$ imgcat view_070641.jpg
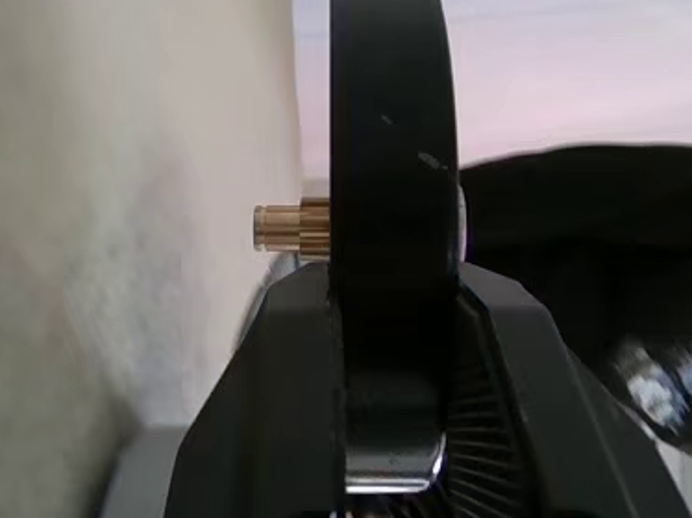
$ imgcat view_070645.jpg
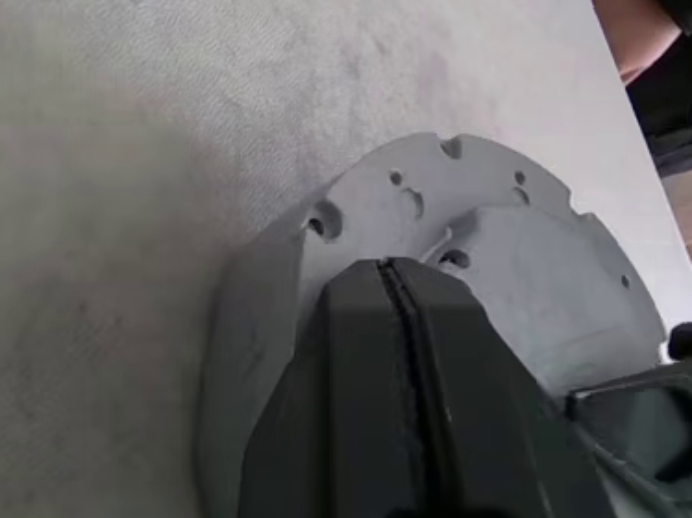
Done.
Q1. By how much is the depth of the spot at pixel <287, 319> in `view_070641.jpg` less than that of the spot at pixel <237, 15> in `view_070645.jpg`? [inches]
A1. 3.4in

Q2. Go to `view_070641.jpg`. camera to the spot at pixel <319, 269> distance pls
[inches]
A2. approx. 3.6in

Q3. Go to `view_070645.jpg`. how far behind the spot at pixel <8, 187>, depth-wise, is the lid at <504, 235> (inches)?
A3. approx. 1.3in

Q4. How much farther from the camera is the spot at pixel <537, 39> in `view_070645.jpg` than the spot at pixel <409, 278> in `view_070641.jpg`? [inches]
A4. 12.4in

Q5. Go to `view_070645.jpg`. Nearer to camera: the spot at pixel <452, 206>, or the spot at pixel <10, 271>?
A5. the spot at pixel <10, 271>

